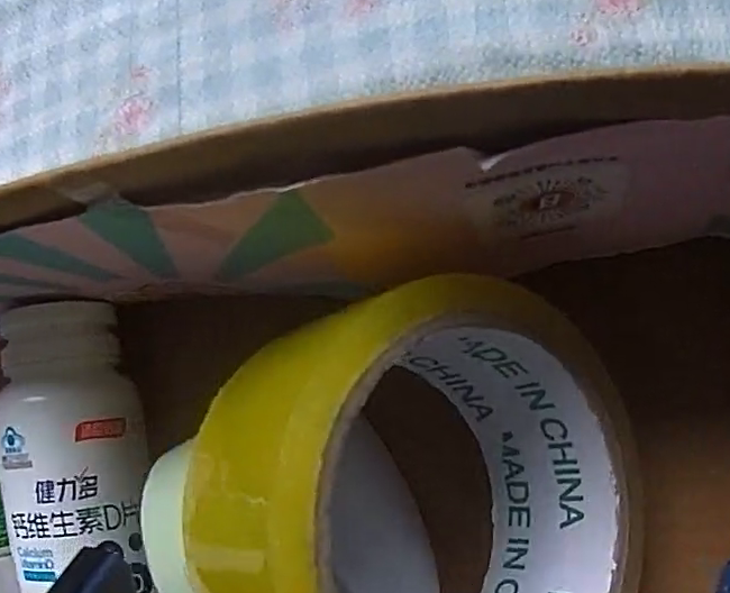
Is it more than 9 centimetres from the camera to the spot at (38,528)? yes
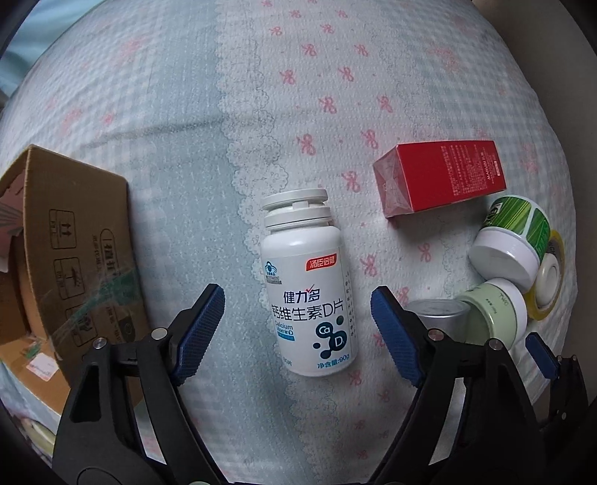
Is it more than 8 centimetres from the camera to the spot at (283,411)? yes
